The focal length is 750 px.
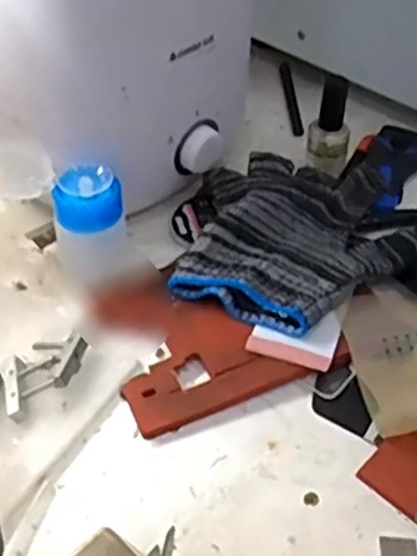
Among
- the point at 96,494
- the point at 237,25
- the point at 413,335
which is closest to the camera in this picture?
the point at 96,494

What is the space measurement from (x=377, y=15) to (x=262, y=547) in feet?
1.360

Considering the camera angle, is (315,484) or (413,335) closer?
(315,484)

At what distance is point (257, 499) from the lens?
39.1 centimetres

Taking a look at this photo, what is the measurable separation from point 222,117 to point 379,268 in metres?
0.153

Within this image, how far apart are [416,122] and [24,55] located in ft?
1.071

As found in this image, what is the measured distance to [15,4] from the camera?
41.0 centimetres

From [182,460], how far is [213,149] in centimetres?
21.9

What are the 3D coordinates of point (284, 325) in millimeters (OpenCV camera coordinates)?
(46, 28, 445)

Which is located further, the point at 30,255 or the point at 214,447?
the point at 30,255

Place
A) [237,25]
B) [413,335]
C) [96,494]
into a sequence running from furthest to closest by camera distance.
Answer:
[237,25] → [413,335] → [96,494]

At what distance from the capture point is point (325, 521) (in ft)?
1.253

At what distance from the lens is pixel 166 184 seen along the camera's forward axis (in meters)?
0.519

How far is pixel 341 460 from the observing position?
1.327 feet

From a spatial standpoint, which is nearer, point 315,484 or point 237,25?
point 315,484

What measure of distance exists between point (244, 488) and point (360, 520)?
0.062 metres

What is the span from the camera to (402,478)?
392mm

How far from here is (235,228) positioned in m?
0.477

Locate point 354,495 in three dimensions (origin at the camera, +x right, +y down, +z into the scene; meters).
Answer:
(0.077, 0.115, 0.392)

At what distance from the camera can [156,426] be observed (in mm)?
416

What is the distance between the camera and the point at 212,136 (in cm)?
51.4

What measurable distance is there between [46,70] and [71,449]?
212 mm

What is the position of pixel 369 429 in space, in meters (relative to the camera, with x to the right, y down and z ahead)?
(0.090, 0.085, 0.414)
